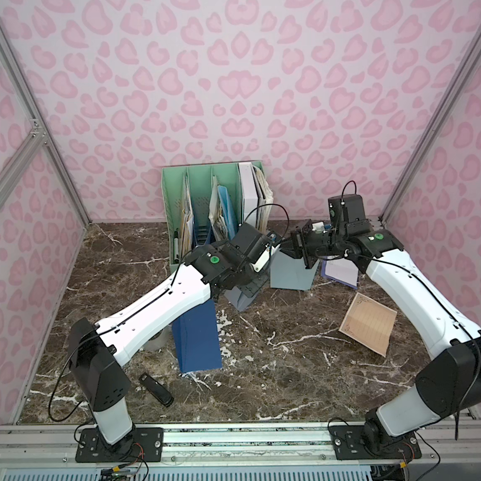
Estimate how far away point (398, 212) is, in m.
1.195
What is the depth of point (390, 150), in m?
1.045
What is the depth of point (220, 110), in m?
0.949
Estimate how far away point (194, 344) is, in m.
0.918
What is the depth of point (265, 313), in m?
0.974
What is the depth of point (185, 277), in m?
0.512
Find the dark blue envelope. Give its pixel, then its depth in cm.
(197, 340), 92.1 cm
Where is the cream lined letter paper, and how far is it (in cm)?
(367, 321), 95.6 cm
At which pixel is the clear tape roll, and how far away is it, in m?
(163, 339), 0.894 m
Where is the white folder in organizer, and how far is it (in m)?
(249, 193), 0.934 m
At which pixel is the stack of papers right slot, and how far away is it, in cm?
(265, 209), 94.1 cm
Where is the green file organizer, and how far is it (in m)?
(207, 203), 0.908 m
